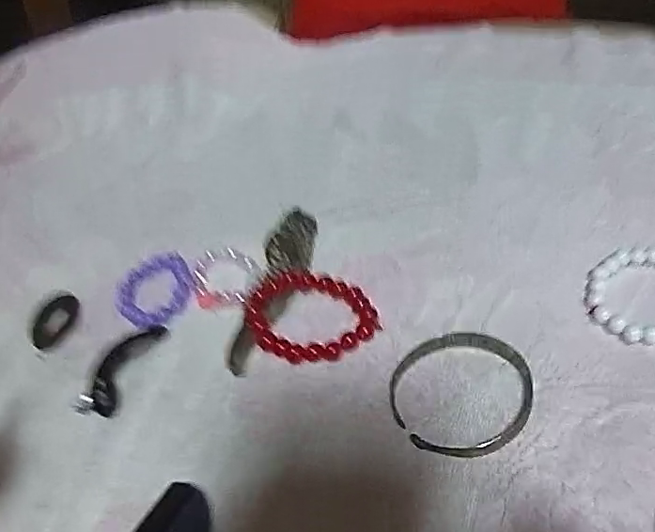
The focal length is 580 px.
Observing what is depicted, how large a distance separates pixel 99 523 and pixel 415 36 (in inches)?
22.95

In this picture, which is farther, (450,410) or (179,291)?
(179,291)

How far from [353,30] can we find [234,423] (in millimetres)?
658

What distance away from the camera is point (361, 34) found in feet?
2.516

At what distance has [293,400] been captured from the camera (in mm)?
259

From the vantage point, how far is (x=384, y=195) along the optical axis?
0.366 metres

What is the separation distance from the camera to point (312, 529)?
8.20 inches

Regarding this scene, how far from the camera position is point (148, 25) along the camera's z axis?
72.4 cm

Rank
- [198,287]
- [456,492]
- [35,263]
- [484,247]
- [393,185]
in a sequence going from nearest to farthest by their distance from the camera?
[456,492]
[484,247]
[198,287]
[393,185]
[35,263]

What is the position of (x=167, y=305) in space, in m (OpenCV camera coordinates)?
(-0.096, 0.022, 0.335)

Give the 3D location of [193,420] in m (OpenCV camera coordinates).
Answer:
(-0.066, 0.072, 0.265)

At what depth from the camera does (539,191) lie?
339 millimetres

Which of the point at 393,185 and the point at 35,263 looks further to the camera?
the point at 35,263

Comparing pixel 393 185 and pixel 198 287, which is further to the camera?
pixel 393 185

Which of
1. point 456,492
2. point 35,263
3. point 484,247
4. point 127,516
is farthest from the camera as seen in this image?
point 35,263

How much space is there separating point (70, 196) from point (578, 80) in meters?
0.472

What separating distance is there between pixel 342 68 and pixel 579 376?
44.0 centimetres

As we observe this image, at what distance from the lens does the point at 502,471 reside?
20.8 cm

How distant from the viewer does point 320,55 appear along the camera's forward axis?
0.629 m

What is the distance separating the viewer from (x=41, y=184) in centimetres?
55.8

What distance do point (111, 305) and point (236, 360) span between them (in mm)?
117

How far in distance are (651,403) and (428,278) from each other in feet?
0.426

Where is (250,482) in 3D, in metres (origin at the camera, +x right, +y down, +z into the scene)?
(-0.035, 0.090, 0.231)
